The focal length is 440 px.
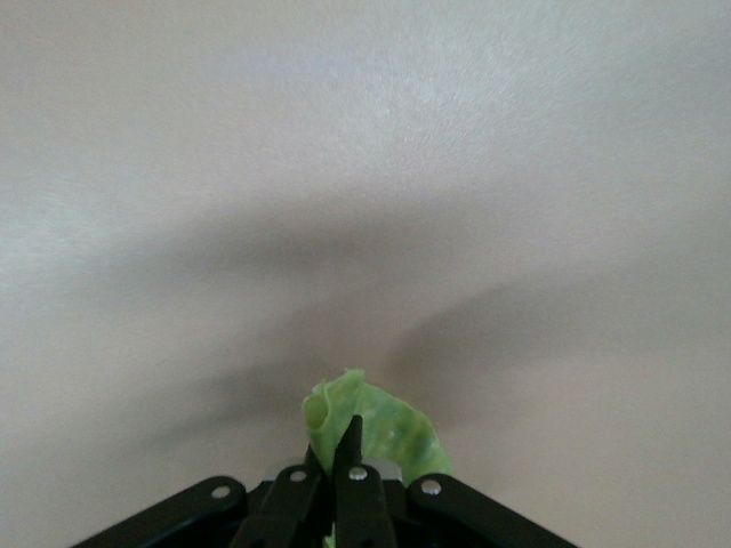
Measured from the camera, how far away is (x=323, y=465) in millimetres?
126

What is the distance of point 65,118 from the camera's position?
0.569 feet

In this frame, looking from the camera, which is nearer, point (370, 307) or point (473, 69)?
point (473, 69)

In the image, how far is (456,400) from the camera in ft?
0.665

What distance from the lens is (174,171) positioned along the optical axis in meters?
0.179

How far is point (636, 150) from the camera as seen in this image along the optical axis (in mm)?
172

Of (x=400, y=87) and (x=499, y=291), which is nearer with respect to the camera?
(x=400, y=87)

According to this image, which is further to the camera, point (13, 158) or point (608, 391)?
point (608, 391)

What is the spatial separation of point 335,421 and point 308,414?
0.035ft

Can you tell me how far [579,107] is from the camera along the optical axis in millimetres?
168

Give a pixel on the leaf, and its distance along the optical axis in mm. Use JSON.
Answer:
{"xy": [377, 429], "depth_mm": 158}

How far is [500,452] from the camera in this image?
0.210 m

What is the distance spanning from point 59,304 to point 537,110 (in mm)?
218

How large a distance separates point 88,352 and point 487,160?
195 mm

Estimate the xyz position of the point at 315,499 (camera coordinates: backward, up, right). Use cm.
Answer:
(-10.9, -5.6, -1.3)

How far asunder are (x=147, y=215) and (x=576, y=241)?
0.179 m

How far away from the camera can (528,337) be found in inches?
7.71

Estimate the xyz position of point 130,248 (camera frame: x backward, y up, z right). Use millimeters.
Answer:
(-187, 12, -101)
